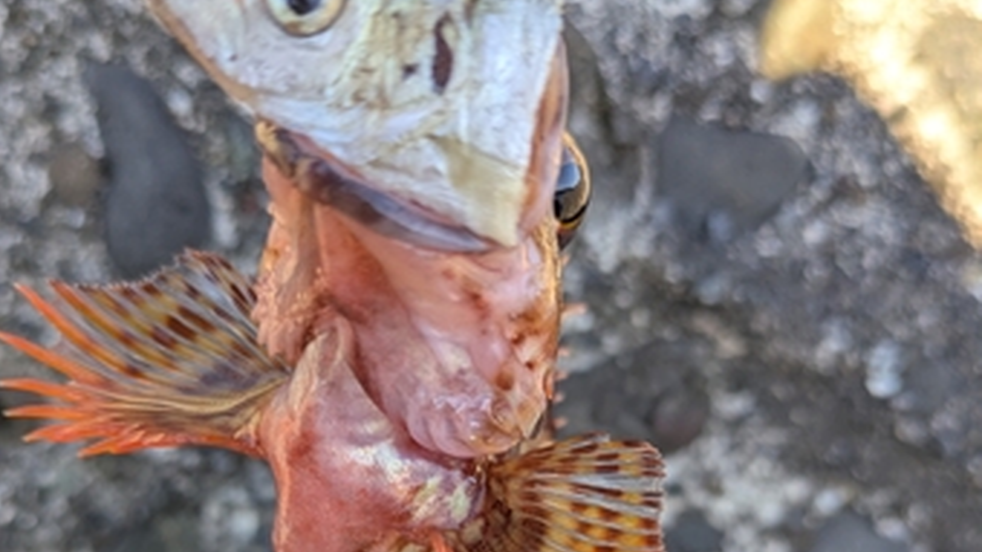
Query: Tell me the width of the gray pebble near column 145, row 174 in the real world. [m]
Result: 0.013 meters.
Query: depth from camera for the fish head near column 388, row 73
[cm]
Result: 16.7 centimeters.
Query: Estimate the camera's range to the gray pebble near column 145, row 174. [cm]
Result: 28.2 centimeters.
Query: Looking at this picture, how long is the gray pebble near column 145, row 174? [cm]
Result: 3.1 centimeters.
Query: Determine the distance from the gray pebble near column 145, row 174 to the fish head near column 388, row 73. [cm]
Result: 12.2 centimeters.
